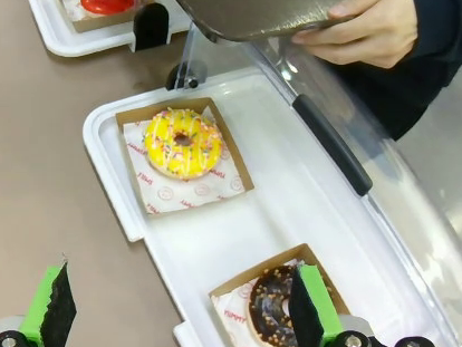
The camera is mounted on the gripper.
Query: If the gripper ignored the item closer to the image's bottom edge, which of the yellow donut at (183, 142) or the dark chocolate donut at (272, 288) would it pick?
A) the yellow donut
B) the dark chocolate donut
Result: A)
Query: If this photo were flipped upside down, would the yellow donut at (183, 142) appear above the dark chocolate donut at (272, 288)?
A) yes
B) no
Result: B)
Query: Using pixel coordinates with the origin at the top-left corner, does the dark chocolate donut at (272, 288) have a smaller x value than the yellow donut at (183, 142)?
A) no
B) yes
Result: A)
